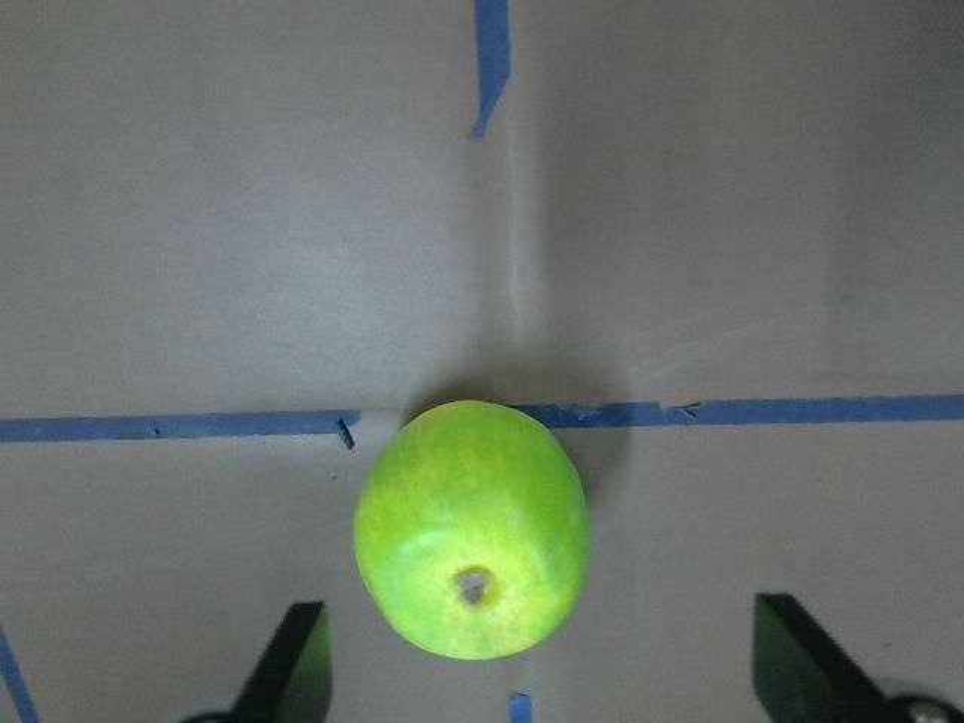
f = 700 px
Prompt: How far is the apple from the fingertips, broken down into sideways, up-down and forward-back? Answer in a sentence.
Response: Using the gripper's own axes, the move from the fingertips to the apple is 1.5 cm left, 0.8 cm up and 4.1 cm forward.

